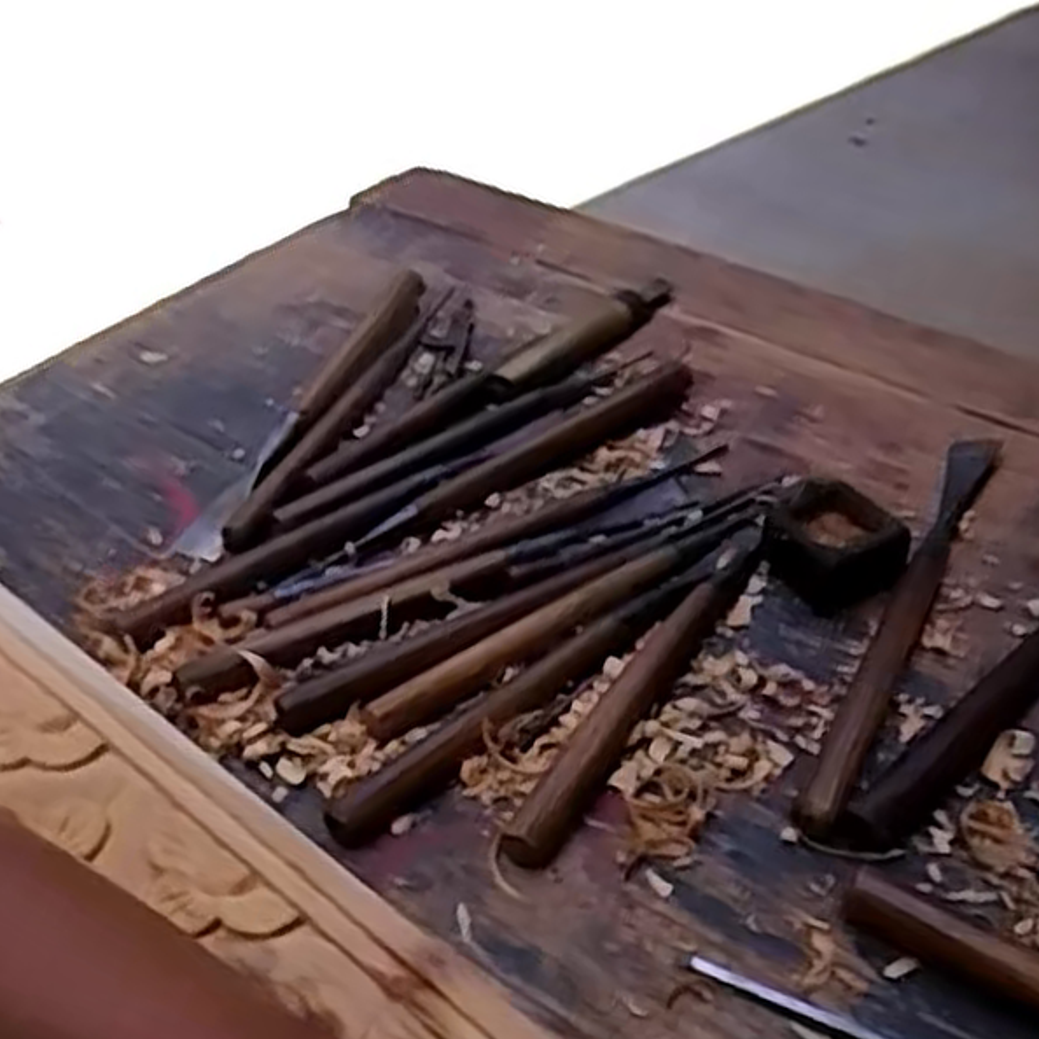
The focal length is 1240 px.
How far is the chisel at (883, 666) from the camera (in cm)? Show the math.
Endpoints: (980, 440), (807, 839)
Physical size ≈ 18.4 cm
Size in the image = √((980 − 807)² + (839 − 440)²) = 435 px
Distance = focal length × physical size / size in the image = 1240 × 18.4 / 435 = 52.5 cm
